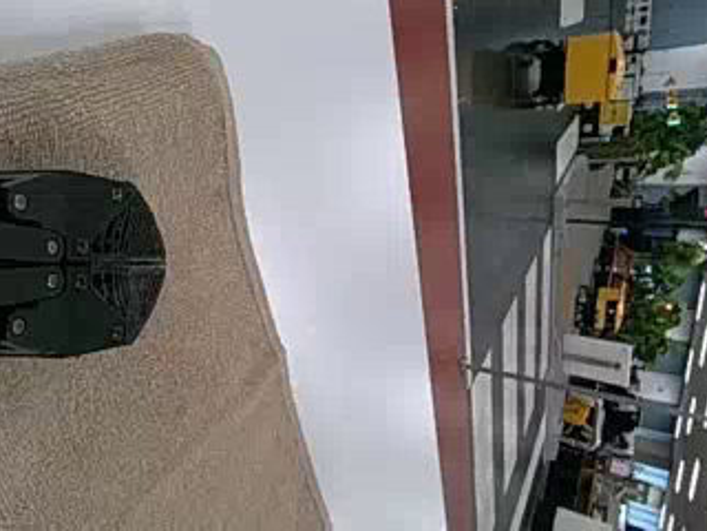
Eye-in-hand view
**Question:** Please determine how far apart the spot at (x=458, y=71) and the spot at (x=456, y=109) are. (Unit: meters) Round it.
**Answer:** 0.2

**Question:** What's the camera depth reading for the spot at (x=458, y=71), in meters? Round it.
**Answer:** 3.0

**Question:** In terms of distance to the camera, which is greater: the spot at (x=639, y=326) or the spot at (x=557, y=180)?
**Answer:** spot at (x=639, y=326)

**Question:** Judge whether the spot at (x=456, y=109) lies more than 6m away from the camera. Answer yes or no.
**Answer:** no

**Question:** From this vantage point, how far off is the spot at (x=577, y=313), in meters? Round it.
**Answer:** 9.0

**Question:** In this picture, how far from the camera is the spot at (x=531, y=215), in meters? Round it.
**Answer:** 5.4

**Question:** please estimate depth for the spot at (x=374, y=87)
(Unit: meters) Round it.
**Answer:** 0.4

